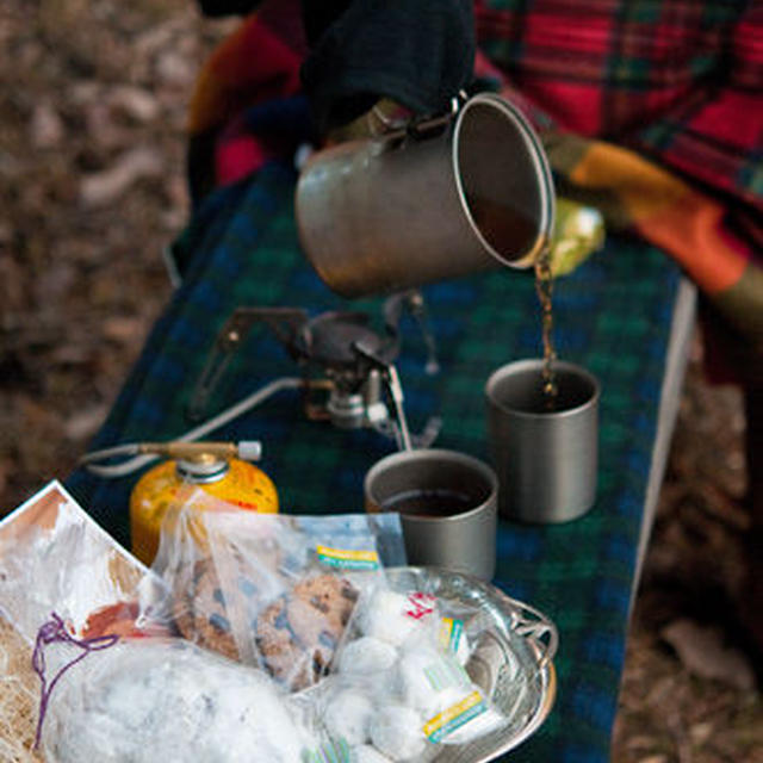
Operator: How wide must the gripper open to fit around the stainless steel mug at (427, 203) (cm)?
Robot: 9.6 cm
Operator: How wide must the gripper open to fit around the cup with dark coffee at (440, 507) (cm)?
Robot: 9.1 cm
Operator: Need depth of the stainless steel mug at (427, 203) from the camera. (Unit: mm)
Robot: 1144 mm
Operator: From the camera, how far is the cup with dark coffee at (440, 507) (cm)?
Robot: 114.2 cm
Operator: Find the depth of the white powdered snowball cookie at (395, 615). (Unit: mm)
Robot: 995 mm
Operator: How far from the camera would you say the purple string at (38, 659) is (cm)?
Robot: 96.4 cm
